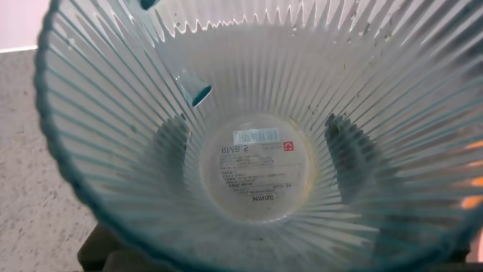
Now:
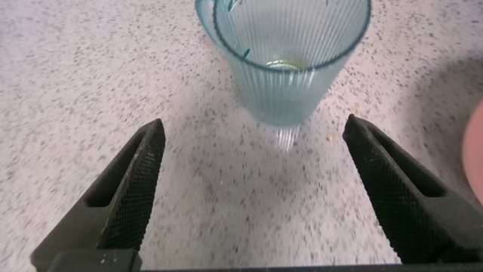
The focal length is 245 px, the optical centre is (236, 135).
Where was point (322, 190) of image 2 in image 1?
out of view
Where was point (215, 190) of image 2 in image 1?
out of view
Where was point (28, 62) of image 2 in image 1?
[17, 138]
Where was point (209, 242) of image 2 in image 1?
out of view
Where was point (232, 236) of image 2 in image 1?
out of view
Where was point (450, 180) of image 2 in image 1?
out of view
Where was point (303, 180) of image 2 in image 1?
out of view
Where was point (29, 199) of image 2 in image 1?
out of view
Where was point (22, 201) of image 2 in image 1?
out of view
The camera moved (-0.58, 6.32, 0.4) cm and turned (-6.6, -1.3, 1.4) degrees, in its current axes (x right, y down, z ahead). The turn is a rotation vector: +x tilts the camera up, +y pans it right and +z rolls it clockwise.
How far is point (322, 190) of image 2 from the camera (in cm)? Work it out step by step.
Same point in image 1: out of view, so can't triangulate
Depth ≈ 20.2 cm
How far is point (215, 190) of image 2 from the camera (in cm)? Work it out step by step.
Same point in image 1: out of view, so can't triangulate
Depth ≈ 21.3 cm
